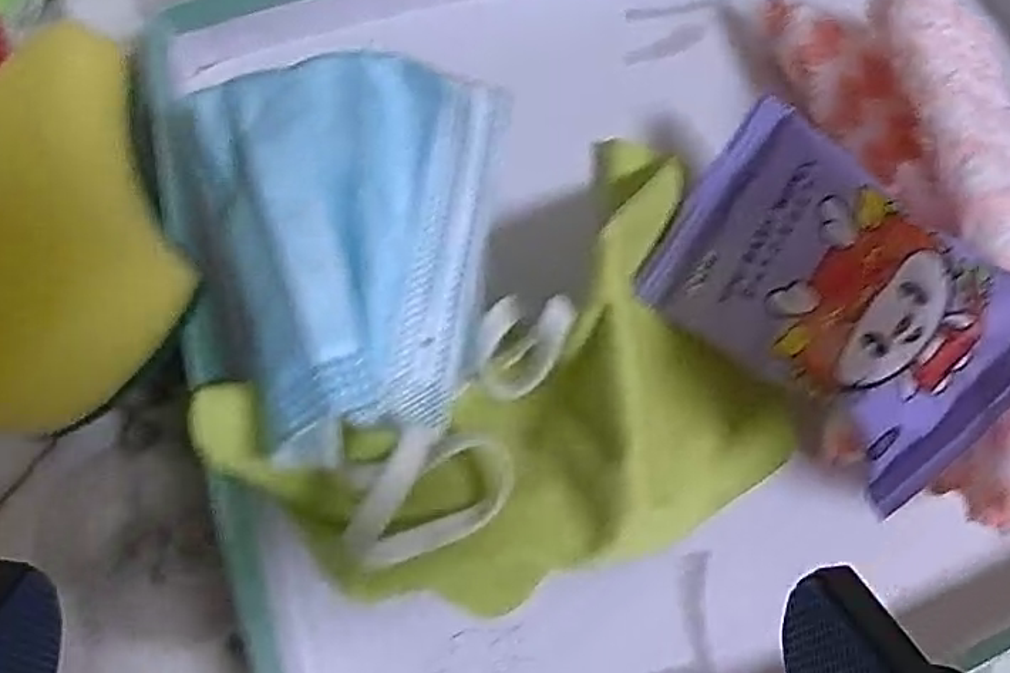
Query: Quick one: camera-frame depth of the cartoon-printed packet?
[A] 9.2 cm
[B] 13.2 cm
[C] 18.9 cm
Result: C
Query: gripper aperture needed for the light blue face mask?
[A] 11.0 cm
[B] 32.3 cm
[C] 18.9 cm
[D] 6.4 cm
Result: D
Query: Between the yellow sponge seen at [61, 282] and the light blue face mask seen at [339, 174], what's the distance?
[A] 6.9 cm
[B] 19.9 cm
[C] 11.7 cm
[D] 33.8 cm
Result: A
